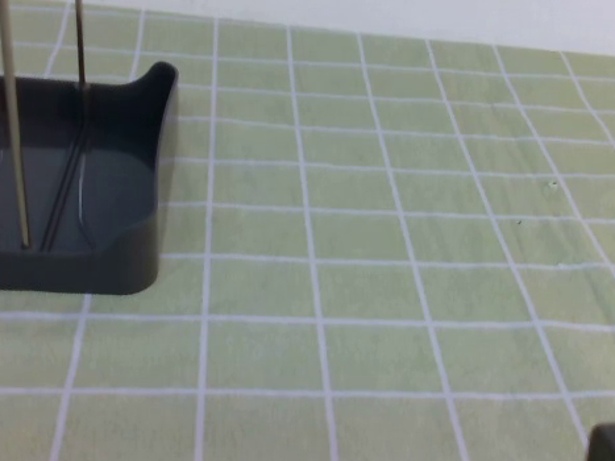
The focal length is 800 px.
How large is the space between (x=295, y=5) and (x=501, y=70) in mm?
150

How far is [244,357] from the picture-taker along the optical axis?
1.068ft

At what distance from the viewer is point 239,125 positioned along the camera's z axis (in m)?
0.464

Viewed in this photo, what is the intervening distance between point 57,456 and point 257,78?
294 millimetres

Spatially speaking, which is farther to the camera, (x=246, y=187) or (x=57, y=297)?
(x=246, y=187)

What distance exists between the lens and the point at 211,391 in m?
0.310

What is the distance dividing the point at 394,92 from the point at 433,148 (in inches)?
2.47

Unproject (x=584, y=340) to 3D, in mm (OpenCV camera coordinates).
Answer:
(126, 50, 360)

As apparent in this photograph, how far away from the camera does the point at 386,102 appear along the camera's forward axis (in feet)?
1.662

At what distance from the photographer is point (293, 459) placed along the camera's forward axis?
29.0 cm

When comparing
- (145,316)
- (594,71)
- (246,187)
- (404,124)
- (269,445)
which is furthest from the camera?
(594,71)

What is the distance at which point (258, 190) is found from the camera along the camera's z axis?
41.7 cm

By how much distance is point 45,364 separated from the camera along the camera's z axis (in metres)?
0.310

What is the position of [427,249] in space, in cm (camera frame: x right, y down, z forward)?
(6.0, 1.0, 39.7)

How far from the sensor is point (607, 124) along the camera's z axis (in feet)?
1.707

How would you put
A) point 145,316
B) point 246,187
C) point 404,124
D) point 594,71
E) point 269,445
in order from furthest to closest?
point 594,71 > point 404,124 > point 246,187 > point 145,316 > point 269,445

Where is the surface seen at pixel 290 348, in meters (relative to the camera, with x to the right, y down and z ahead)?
(-0.007, 0.050, 0.333)

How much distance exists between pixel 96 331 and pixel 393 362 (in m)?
0.123

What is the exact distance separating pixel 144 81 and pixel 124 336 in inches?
6.38

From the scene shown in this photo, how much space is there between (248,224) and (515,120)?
20.9 cm

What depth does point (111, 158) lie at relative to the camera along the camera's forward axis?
42.4 cm

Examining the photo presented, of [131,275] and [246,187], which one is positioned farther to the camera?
[246,187]

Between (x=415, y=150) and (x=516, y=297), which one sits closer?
(x=516, y=297)
